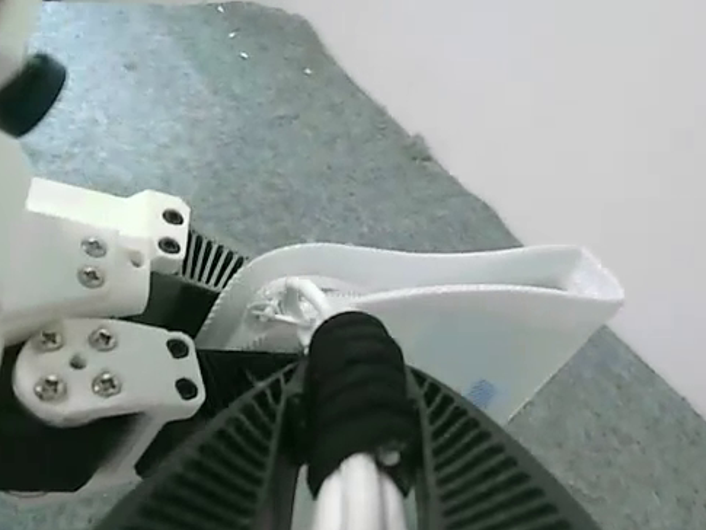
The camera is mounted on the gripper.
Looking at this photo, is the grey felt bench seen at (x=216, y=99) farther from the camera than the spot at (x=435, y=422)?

Yes.

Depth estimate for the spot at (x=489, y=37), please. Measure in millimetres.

575 millimetres.

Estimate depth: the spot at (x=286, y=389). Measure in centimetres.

12.2 centimetres.

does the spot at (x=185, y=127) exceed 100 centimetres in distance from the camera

No.

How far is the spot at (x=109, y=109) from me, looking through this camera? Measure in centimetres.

54.5 centimetres.

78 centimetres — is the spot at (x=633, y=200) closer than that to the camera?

Yes.

